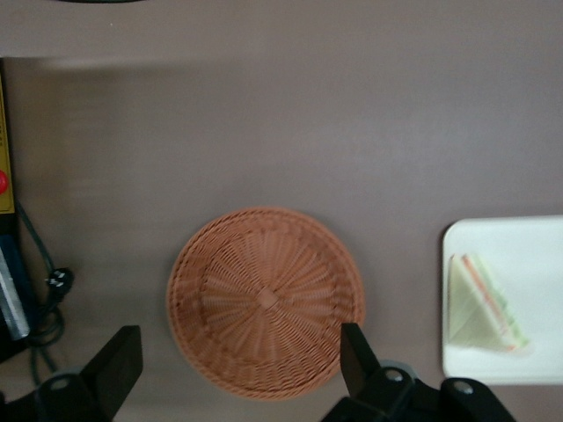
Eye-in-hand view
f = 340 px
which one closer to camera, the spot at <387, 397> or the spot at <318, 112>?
The spot at <387, 397>
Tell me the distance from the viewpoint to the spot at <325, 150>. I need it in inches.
21.1 in
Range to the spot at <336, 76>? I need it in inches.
20.8 in
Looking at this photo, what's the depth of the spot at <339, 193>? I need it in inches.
21.3 in
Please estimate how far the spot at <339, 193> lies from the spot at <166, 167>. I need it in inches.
11.1 in
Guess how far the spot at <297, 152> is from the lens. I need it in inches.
21.2 in
